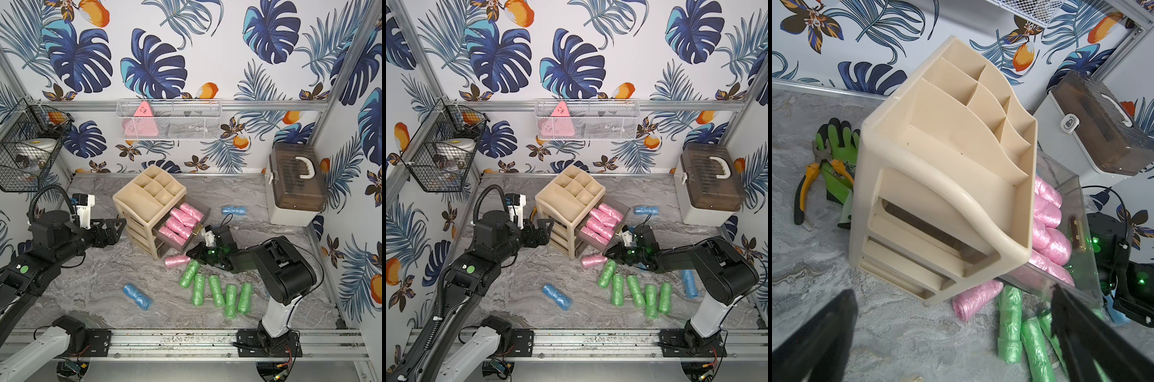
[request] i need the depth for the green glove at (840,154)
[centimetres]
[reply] 41.9 cm
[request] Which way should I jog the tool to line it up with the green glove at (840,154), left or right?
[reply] Left
